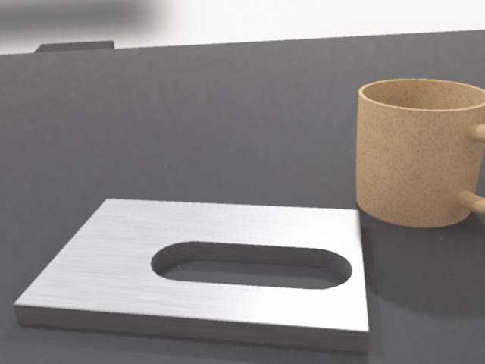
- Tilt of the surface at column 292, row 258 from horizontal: 90 degrees
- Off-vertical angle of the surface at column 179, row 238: 89 degrees
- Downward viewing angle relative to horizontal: 23 degrees
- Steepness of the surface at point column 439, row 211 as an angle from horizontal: 86 degrees
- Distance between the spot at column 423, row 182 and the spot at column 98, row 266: 8 inches
